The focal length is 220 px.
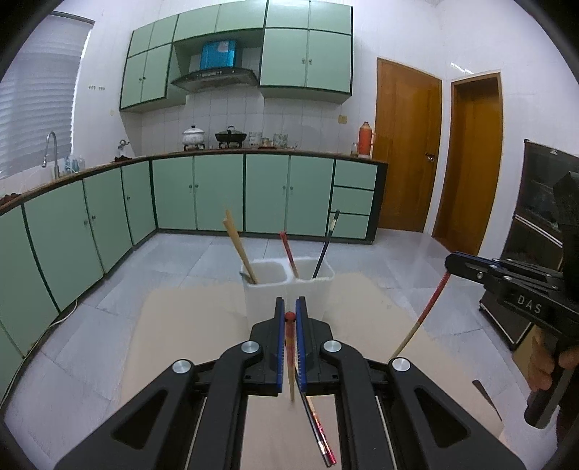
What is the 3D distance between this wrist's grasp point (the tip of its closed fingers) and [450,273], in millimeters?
151

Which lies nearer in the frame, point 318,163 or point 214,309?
point 214,309

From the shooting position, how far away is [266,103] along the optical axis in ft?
6.250

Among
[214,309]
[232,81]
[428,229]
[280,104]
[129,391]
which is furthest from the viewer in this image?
[428,229]

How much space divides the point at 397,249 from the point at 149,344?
2.090m

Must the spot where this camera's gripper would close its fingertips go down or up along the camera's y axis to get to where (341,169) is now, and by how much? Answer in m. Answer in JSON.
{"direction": "up", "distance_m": 0.660}

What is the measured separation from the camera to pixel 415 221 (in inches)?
94.96

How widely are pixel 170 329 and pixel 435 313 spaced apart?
1.412 meters

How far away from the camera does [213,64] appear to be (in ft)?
4.822

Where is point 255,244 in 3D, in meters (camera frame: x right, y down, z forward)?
(-0.281, -0.016, 1.859)

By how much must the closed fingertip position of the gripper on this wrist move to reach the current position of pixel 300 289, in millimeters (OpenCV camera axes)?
(18, 33, 213)

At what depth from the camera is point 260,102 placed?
189.5 centimetres

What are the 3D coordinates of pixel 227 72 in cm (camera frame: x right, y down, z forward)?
(-51.8, -147.6, 139.4)

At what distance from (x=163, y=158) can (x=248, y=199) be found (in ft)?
2.927

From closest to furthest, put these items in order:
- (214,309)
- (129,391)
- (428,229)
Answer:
1. (129,391)
2. (214,309)
3. (428,229)

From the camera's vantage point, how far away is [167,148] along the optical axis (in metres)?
2.082

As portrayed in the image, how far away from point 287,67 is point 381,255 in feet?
5.945

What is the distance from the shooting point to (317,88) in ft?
4.851

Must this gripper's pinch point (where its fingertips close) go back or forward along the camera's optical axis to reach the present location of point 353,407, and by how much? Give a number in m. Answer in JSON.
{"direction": "back", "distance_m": 0.081}

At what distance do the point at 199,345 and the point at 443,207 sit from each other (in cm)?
277.7

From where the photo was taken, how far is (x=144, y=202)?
1664 mm

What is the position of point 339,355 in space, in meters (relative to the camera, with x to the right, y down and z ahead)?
(0.019, 0.041, 0.074)

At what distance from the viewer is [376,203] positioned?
1.799 m

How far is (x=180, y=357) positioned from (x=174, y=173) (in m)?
1.839

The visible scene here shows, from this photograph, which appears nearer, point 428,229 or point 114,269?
point 114,269

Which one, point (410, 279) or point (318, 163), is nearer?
point (410, 279)

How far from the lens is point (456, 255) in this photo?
156 mm
